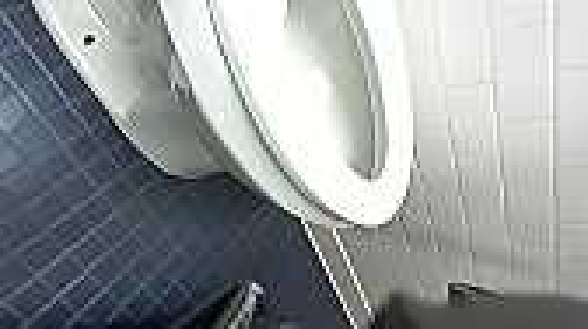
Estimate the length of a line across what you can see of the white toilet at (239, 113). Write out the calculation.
True size ≈ 51.8 cm
Edges: (110, 113), (407, 113)
Size in pixels = 407 − 110 = 297 px
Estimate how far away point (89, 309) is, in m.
0.55
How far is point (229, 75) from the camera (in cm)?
28.8
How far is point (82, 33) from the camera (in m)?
0.53
